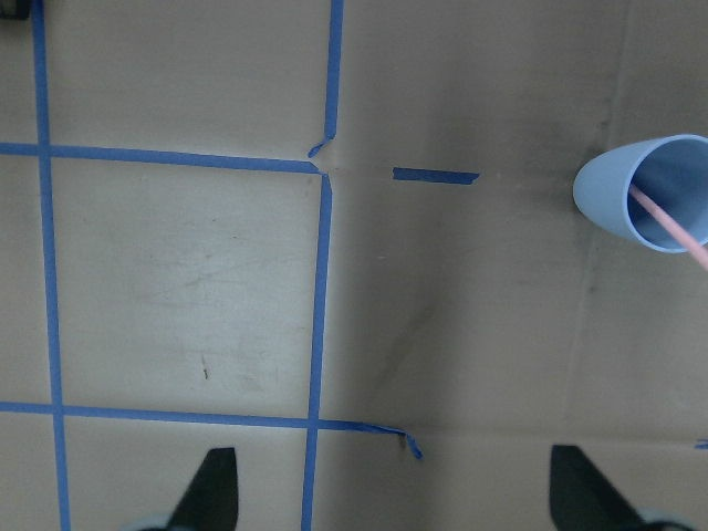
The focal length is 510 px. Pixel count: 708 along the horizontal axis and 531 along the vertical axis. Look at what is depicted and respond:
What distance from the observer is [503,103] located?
0.429 m

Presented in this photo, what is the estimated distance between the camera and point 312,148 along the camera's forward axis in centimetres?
43.2

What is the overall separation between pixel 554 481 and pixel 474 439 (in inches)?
14.55

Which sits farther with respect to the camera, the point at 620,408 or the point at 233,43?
the point at 620,408

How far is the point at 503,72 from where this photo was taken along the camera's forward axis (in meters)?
0.424

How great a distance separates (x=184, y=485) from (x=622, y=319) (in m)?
0.444

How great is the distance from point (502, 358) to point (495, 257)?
9.7 centimetres

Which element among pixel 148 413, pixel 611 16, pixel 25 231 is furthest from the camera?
pixel 148 413

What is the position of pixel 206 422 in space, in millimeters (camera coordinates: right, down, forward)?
(-144, 149, 484)

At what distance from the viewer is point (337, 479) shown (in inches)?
19.63

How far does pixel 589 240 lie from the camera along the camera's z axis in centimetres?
45.4

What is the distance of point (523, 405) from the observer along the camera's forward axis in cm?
48.5

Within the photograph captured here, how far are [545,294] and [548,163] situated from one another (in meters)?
0.117

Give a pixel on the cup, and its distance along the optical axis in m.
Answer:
[603, 190], 0.373 m

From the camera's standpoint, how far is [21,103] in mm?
423

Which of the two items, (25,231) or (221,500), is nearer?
(221,500)

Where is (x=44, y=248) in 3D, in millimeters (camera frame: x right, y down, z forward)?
(-275, -15, 448)

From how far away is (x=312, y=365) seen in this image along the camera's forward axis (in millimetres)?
474
